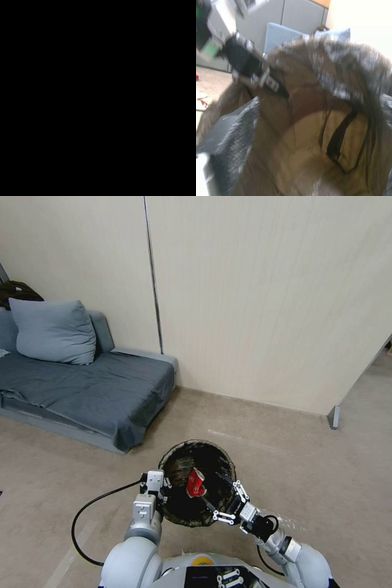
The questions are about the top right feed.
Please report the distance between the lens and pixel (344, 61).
17.4 centimeters

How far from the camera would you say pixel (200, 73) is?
139.6 centimeters

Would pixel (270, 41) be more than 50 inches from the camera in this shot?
yes

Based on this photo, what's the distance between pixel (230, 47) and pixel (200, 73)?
140.3 centimeters

